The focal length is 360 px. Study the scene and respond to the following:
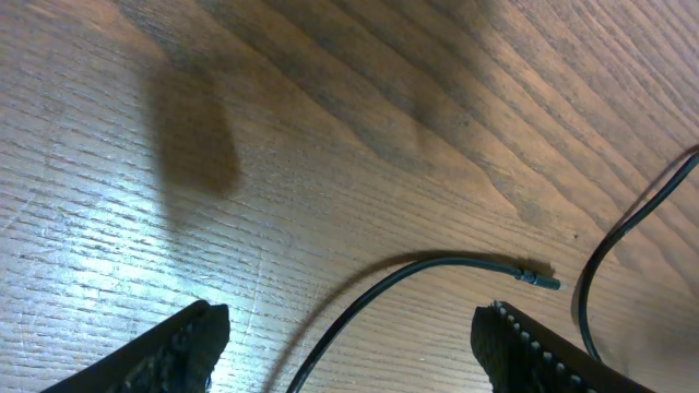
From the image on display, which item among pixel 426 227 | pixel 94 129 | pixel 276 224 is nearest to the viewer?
pixel 94 129

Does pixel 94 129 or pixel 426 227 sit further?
pixel 426 227

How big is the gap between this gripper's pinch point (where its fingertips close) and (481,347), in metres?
0.04

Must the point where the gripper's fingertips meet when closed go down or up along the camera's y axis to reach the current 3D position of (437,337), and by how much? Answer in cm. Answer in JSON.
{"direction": "down", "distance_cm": 3.6}

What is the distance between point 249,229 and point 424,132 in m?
0.08

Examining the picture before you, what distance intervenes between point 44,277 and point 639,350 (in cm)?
33.3

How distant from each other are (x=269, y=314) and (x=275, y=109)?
81 mm

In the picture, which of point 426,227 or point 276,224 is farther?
point 426,227

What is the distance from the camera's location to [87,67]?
0.337ft

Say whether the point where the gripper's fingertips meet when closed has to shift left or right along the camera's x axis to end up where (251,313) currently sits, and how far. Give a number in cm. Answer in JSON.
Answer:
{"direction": "left", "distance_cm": 3.9}

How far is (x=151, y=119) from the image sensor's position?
0.366ft

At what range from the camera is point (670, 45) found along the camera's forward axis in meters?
0.18

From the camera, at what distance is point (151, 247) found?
0.400ft

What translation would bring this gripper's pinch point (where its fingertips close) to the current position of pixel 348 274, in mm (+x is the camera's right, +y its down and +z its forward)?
(0, -1, 55)

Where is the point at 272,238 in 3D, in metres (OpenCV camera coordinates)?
(-0.030, 0.016, 0.135)

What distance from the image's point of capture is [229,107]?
0.388 ft

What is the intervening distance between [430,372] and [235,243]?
122mm

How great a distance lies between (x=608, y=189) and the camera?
0.19 metres

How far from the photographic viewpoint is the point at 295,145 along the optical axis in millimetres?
128

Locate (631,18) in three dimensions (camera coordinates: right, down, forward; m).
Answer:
(0.130, -0.083, 0.163)

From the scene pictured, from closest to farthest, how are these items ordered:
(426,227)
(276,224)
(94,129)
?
1. (94,129)
2. (276,224)
3. (426,227)

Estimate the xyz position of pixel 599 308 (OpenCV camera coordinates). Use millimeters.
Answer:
(150, 68, 213)

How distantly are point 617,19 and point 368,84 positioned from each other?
4.96 inches

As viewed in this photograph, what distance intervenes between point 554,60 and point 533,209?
69mm

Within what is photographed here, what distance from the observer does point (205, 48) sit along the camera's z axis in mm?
111

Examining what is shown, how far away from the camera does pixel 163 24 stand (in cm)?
10.6

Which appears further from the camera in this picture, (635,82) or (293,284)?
(635,82)
